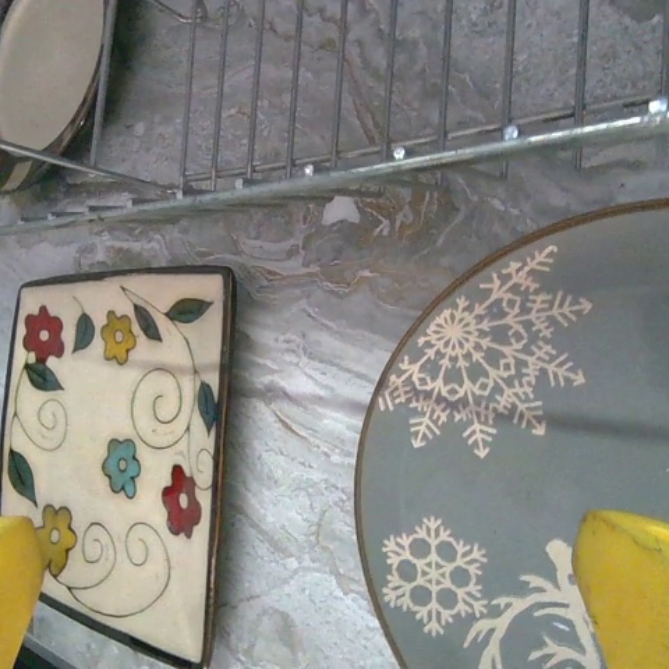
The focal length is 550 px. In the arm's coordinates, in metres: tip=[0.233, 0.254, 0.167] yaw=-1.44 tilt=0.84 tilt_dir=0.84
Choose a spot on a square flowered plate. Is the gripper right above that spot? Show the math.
Square flowered plate: pixel (120, 379)
Where the gripper would land: (525, 471)
Error right in the picture ≈ -0.238 m
Error up in the picture ≈ 0.049 m
Picture right, in the arm's axes = (cos(yaw), sin(yaw)) = (cos(-1.44), sin(-1.44)) = (0.130, -0.991)
Picture up, in the arm's axes = (-sin(yaw), cos(yaw)) = (0.991, 0.130)
Move = error right · picture right + error up · picture up = -0.238 · (0.130, -0.991) + 0.049 · (0.991, 0.130) = (0.018, 0.242) m
Goal = tip + move = (0.233, 0.254) + (0.018, 0.242) = (0.251, 0.496) m
Distance to move = √(0.018² + 0.242²) = 0.243 m
Lined up (within 0.02 m)? 0.243 ≥ 0.02, so no
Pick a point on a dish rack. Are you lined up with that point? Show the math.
Dish rack: pixel (652, 117)
Where the gripper would land: (525, 471)
Error right in the picture ≈ 0.056 m
Error up in the picture ≈ 0.073 m
Picture right, in the arm's axes = (cos(yaw), sin(yaw)) = (cos(-1.44), sin(-1.44)) = (0.130, -0.991)
Picture up, in the arm's axes = (-sin(yaw), cos(yaw)) = (0.991, 0.130)
Move = error right · picture right + error up · picture up = 0.056 · (0.130, -0.991) + 0.073 · (0.991, 0.130) = (0.080, -0.046) m
Goal = tip + move = (0.233, 0.254) + (0.080, -0.046) = (0.313, 0.208) m
Distance to move = √(0.080² + (-0.046)²) = 0.092 m
Lined up (within 0.02 m)? 0.092 ≥ 0.02, so no
